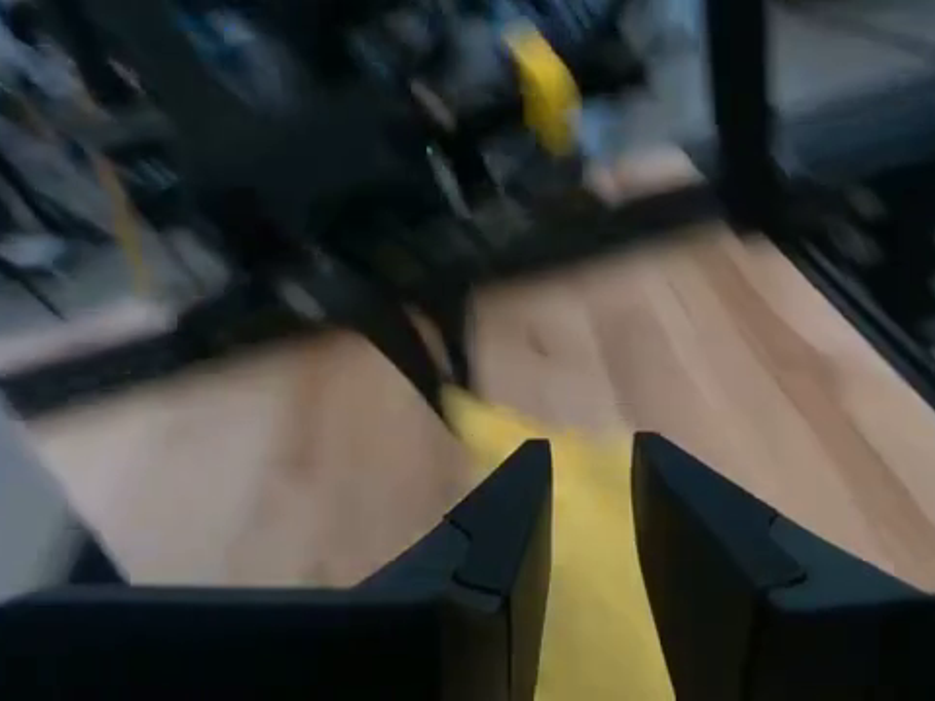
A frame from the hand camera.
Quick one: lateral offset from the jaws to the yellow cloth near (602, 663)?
1.3 centimeters to the right

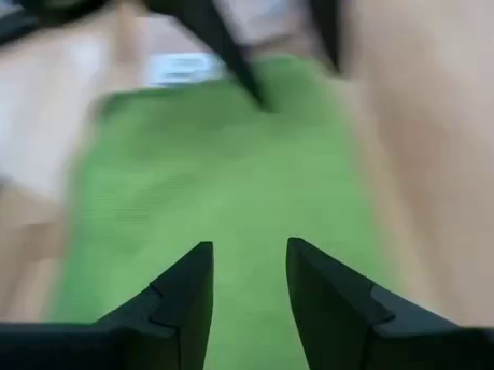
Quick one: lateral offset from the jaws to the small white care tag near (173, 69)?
4.5 centimeters to the left

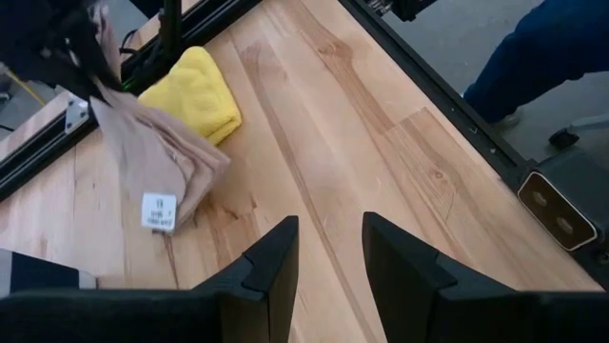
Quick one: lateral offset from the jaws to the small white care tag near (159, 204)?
16.3 centimeters to the left

